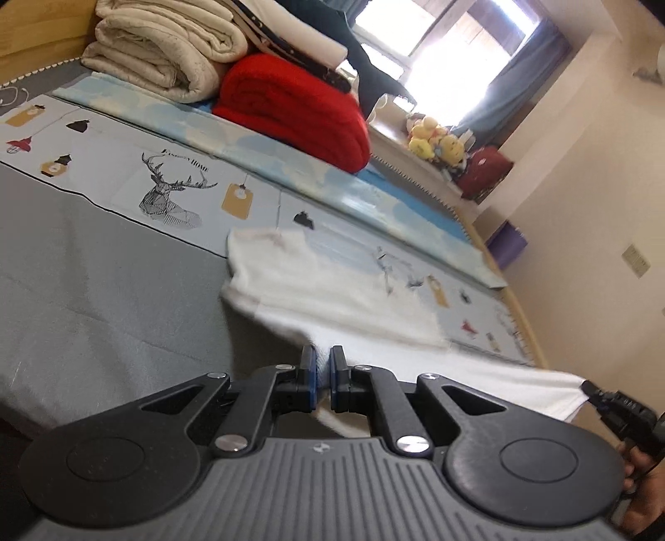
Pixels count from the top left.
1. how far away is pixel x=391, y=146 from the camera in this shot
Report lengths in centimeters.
149.9 cm
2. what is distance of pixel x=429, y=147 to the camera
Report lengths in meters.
1.519 m
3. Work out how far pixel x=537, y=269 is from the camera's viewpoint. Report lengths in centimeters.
146.7 cm
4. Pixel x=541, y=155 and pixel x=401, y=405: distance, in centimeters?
212.2 cm
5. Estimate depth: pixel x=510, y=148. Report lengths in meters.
1.637 m
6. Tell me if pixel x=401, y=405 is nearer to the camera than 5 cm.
no
